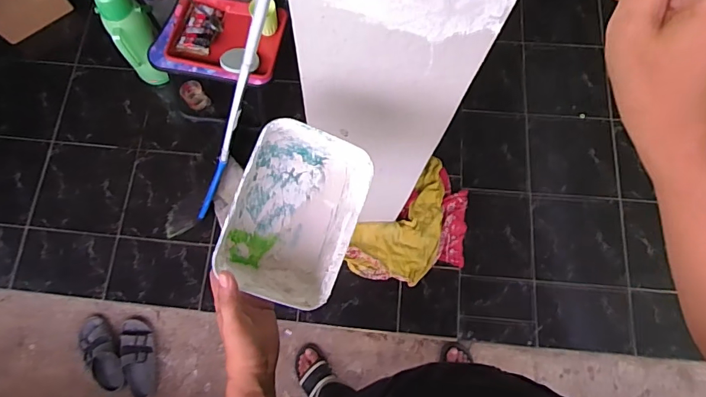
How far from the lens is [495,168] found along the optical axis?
5.233 ft

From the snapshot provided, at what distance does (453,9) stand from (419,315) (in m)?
1.019

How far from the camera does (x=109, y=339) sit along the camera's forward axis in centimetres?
134.1

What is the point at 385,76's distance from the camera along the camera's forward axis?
0.588m

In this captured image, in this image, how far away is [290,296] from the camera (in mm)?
510

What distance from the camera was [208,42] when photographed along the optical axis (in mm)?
1264

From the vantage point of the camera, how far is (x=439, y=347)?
1.385 metres

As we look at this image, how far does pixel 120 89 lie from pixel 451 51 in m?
1.336

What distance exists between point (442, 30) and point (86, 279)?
4.243 feet

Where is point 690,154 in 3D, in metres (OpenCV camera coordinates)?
(0.210, -0.028, 0.290)

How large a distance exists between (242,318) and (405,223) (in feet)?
3.020

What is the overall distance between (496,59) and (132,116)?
1.272 metres

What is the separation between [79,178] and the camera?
55.02 inches

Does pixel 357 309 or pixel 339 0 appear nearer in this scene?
pixel 339 0

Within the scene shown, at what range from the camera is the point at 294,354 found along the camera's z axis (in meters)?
1.370

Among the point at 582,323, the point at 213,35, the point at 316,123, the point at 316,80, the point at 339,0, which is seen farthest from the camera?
the point at 582,323

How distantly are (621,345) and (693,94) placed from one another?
139.9 centimetres

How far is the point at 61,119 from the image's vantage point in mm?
1465

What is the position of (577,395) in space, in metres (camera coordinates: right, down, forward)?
(0.676, 0.596, 1.387)

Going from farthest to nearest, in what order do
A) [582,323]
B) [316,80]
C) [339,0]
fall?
[582,323], [316,80], [339,0]

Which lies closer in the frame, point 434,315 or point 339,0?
point 339,0

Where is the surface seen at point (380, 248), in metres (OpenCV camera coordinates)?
(0.078, 0.149, 1.340)

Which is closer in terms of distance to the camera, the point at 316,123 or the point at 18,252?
the point at 316,123
